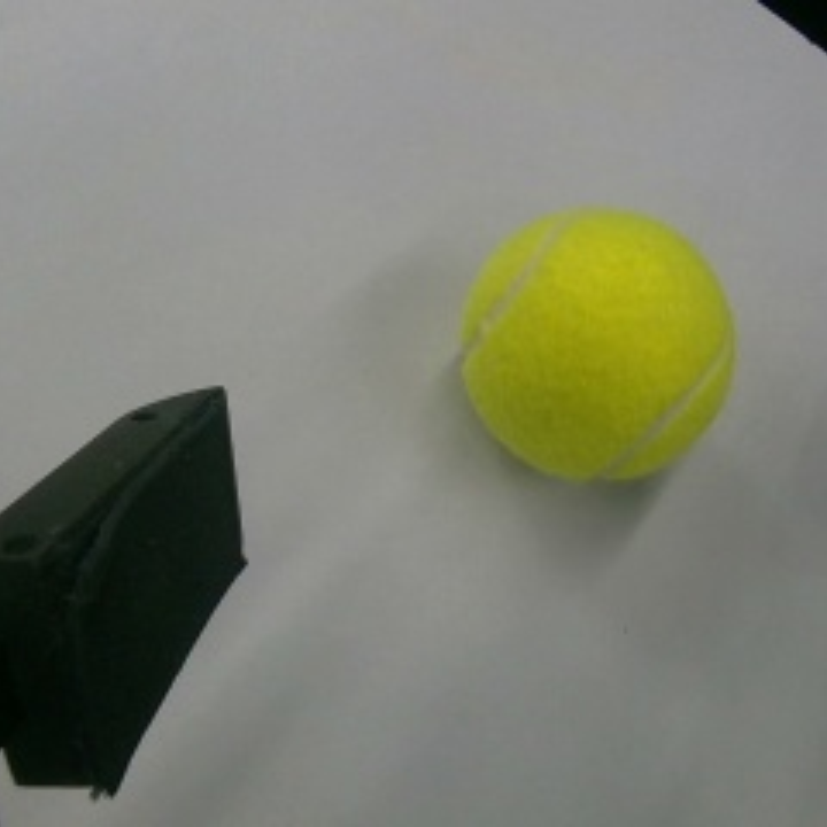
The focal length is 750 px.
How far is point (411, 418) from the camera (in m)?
0.200
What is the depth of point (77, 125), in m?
0.207
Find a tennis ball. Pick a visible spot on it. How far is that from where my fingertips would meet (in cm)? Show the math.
Where the fingertips would meet: pixel (550, 456), depth ≈ 11.2 cm
Tennis ball: pixel (597, 315), depth ≈ 15.6 cm
Forward = object depth - fingertip depth = 15.6 - 11.2 = 4.4 cm
Right of the fingertips ≈ 1.4 cm
Down from the fingertips ≈ -2.7 cm
Distance = √(forward² + right² + down²) = √(4.4² + 1.4² + (-2.7)²) = 5.3 cm
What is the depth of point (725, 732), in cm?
19.0
